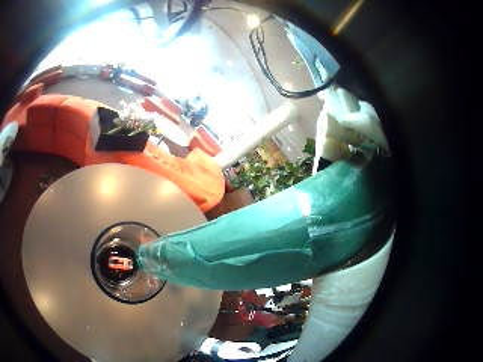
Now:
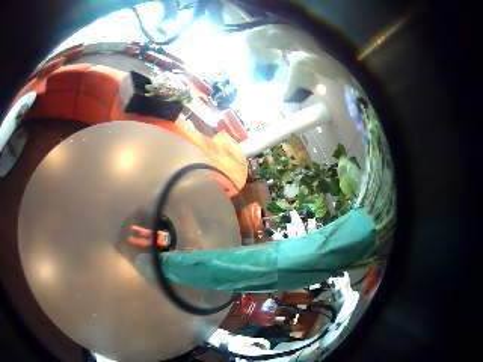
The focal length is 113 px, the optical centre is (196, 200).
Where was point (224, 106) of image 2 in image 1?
[196, 122]
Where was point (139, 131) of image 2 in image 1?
[107, 173]
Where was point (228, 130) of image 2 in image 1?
[202, 146]
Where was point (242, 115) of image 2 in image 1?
[215, 128]
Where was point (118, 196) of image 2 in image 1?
[95, 234]
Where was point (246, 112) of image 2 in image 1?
[219, 124]
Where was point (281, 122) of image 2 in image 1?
[253, 129]
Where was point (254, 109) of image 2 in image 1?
[225, 121]
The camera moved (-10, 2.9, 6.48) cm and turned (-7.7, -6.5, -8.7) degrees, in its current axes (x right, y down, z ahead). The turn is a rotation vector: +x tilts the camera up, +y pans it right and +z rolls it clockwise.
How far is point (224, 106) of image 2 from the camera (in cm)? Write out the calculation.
Match in image 1: (196, 122)
Lens distortion: too large to triangulate
Depth ≈ 341.7 cm
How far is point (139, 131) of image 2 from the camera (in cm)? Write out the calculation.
Match in image 1: (107, 173)
Lens distortion: too large to triangulate
Depth ≈ 34.4 cm
